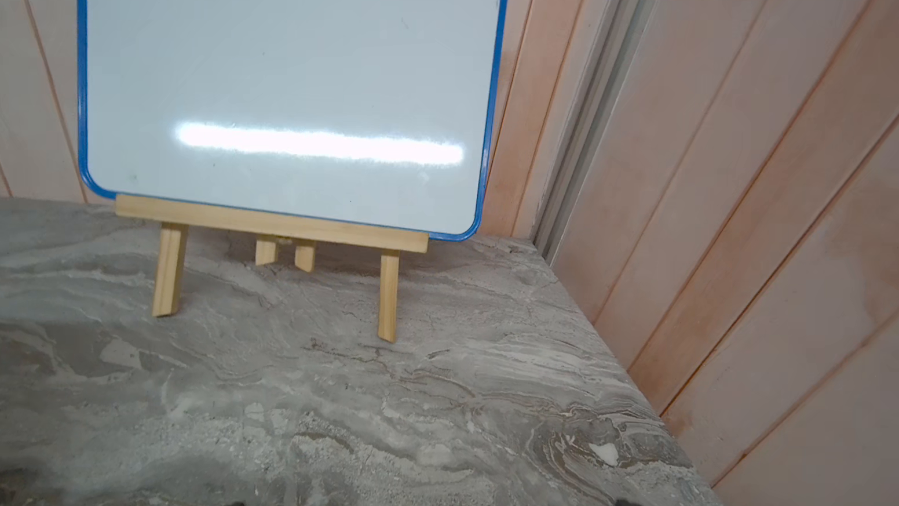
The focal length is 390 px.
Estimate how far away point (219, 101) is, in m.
0.284
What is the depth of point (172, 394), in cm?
26.4
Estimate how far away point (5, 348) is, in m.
0.269
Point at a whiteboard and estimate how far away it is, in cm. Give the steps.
Pixel: (289, 73)
Edges: (78, 153), (488, 153)
Apparent size = 488 - 78 = 410 px
Real size ≈ 29.4 cm
Distance from the camera = focal length × real size / apparent size = 390 × 29.4 / 410 = 28.0 cm
